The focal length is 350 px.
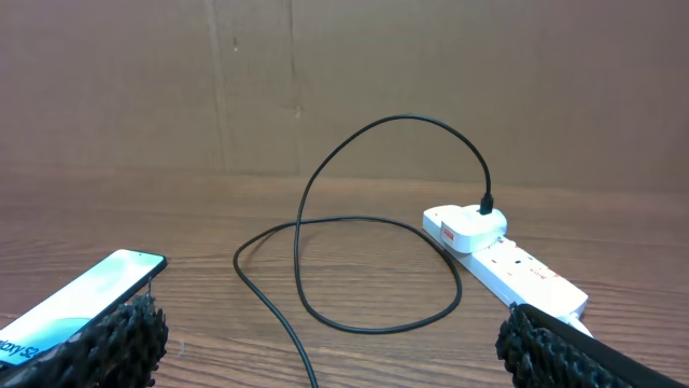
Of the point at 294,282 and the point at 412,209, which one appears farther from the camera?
the point at 412,209

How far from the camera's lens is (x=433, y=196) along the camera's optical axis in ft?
1.851

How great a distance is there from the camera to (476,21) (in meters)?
0.516

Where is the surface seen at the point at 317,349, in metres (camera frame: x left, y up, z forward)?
(0.021, -0.138, 0.306)

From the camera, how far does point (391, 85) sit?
57.1cm

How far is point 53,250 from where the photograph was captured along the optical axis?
448mm

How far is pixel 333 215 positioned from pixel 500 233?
230 mm

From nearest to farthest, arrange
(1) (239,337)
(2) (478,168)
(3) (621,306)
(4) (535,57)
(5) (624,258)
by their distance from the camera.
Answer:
(1) (239,337)
(3) (621,306)
(5) (624,258)
(4) (535,57)
(2) (478,168)

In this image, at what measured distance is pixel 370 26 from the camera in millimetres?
541

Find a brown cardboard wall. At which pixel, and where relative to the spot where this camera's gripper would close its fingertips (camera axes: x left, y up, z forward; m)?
(323, 74), offset (0.030, 0.230, 0.485)

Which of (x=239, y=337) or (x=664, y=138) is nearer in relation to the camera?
(x=239, y=337)

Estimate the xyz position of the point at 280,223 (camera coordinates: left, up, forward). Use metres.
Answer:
(0.087, -0.044, 0.500)

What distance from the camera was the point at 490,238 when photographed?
387mm

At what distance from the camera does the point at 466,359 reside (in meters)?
0.293

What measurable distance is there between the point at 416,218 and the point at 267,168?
305 millimetres

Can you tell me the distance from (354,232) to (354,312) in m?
0.146

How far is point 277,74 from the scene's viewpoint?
591 millimetres

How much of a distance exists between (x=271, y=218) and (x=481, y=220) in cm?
28.7
